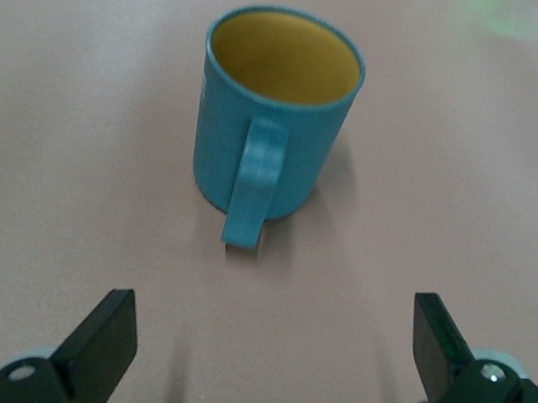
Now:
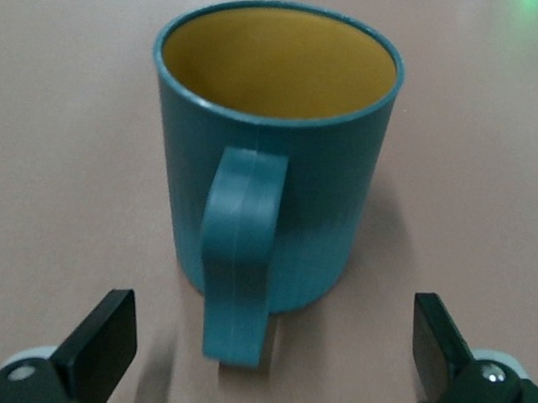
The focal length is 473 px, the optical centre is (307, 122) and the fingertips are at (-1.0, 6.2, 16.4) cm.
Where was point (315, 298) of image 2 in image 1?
[288, 213]
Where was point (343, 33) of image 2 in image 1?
[326, 37]
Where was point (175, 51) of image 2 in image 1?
[215, 41]
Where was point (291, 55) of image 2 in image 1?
[288, 46]
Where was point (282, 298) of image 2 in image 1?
[271, 212]
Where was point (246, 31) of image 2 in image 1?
[259, 26]
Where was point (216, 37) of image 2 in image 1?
[240, 30]
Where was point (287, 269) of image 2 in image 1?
[275, 193]
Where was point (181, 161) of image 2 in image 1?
[216, 121]
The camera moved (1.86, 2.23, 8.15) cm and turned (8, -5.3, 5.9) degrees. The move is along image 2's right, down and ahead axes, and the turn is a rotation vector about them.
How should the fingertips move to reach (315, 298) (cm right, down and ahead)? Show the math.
Same point in image 1: (288, 213)
Lens distortion: small
Corrected for the turn = (288, 213) rotated by (-8, 5.3, -5.9) degrees = (345, 283)
Disparity in x = 345 - 315 = 30 px
Pixels from centre = 345 - 307 = 38 px
Depth = (focal length * move right - pixels from centre * move ahead) / disparity = (473 * 1.86 - 38 * 8.15) / 30 = (879.78 - 309.7) / 30 = 570.08 / 30 = 19.0 cm
Right of the camera = (x - centre x) * depth / focal length = (315 - 307) * 19.0 / 473 = 0.3 cm
Down from the camera = (y - centre y) * depth / focal length = (298 - 122) * 19.0 / 473 = 7.1 cm
Offset = (right, down, depth) - fingertips = (0.3, 7.1, 19.0) - (-1.0, 6.2, 16.4) = (1.3, 0.9, 2.6) cm
Is that point where the fingertips would close? no
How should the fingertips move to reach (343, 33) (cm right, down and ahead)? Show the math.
Same point in image 1: (326, 37)
Lens distortion: small
Corrected for the turn = (326, 37) rotated by (-8, 5.3, -5.9) degrees = (364, 100)
Disparity in y = 100 - 33 = 67 px
Pixels from centre = 100 - 122 = -22 px
Depth = (focal length * move down - pixels from centre * move ahead) / disparity = (473 * 2.23 - (-22) * 8.15) / 67 = (1054.79 - (-179.3)) / 67 = 1234.09 / 67 = 18.4 cm
Right of the camera = (x - centre x) * depth / focal length = (343 - 307) * 18.4 / 473 = 1.4 cm
Down from the camera = (y - centre y) * depth / focal length = (33 - 122) * 18.4 / 473 = -3.5 cm
Offset = (right, down, depth) - fingertips = (1.4, -3.5, 18.4) - (-1.0, 6.2, 16.4) = (2.4, -9.7, 2.0) cm
Is that point where the fingertips would close? no
